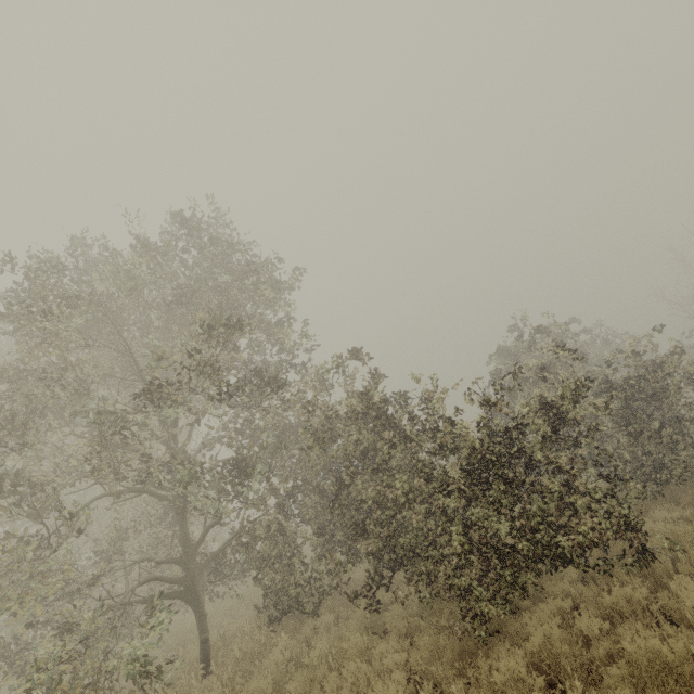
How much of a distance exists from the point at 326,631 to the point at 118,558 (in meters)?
5.94

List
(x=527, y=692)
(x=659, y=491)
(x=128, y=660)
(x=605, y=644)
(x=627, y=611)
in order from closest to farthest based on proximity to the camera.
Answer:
(x=527, y=692) < (x=605, y=644) < (x=627, y=611) < (x=128, y=660) < (x=659, y=491)

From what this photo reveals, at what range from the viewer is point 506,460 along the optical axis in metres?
5.80

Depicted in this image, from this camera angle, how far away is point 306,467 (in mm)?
10609

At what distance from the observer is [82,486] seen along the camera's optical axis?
17281 mm

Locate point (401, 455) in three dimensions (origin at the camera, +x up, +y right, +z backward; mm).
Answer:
(-2406, 1209, -7660)

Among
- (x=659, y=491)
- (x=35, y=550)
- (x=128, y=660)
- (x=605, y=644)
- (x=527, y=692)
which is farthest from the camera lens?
(x=659, y=491)

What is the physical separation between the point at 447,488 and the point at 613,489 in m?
3.27

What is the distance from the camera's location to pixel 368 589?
7.80 metres

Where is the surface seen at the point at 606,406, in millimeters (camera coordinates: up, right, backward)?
(-1217, 5347, -7145)

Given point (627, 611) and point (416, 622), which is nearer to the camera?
point (627, 611)

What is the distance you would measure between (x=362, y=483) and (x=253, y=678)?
14.8ft

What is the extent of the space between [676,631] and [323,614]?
7346 millimetres

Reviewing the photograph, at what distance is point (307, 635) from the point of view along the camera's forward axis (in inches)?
332

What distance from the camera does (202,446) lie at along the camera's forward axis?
10.9 metres

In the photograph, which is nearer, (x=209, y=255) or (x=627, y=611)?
(x=627, y=611)

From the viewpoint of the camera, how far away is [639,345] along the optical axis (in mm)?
21984

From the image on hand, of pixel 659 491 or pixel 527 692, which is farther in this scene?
pixel 659 491

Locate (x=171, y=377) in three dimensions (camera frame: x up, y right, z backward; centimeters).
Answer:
(-97, -548, -1086)

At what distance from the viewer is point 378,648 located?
6590mm

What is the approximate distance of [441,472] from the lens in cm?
681

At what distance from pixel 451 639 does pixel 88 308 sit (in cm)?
1015
